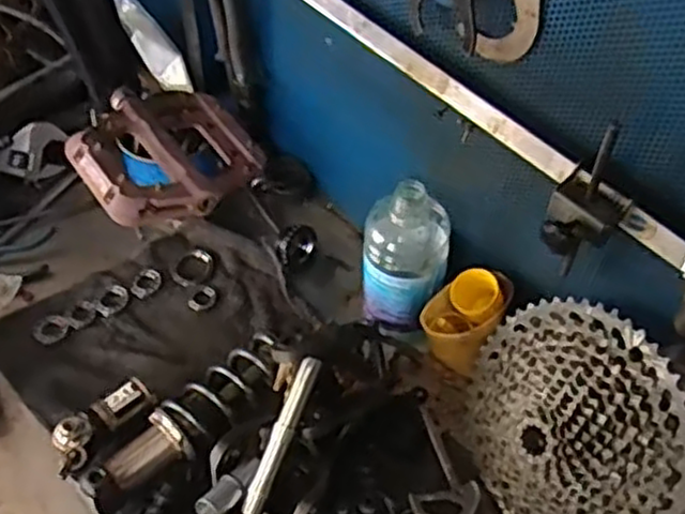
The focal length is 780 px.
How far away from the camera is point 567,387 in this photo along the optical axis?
557mm

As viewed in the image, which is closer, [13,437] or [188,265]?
[13,437]

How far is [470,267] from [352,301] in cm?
14.8

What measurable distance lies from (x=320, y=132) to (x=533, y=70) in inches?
11.76

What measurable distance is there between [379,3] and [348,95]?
0.12 m

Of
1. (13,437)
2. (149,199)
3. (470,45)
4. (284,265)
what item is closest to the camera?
(149,199)

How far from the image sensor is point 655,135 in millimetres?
485

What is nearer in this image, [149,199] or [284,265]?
[149,199]

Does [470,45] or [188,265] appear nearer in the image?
[470,45]

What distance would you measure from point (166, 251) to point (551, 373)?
40.6 centimetres

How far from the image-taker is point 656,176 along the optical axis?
49.1cm

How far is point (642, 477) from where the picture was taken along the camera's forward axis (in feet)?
1.73

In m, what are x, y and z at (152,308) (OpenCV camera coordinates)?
(-0.182, 0.050, 0.755)

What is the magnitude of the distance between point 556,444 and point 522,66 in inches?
10.45

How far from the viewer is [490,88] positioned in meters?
0.57

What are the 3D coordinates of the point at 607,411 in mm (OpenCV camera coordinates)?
(186, 108, 537)

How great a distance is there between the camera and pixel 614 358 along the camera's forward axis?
54.4 centimetres

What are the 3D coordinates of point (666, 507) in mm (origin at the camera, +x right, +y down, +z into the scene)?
(220, 170, 518)

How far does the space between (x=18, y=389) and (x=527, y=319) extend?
0.44 meters

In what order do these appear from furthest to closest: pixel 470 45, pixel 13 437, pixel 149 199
pixel 13 437
pixel 470 45
pixel 149 199

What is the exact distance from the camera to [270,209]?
0.85m

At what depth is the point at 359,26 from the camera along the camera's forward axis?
0.60 m

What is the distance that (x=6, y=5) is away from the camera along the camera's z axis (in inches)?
34.85
